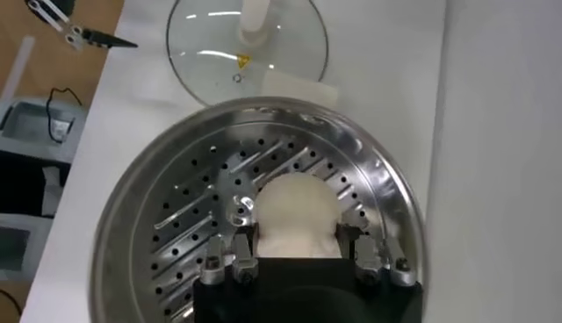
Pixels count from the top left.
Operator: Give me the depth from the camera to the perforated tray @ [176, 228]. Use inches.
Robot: 12.0
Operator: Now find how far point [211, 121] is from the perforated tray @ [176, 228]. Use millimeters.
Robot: 123
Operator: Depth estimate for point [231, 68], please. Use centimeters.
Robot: 49.4
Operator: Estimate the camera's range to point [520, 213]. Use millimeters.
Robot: 355
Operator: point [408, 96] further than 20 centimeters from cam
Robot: Yes.
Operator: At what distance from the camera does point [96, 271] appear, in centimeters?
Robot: 22.6
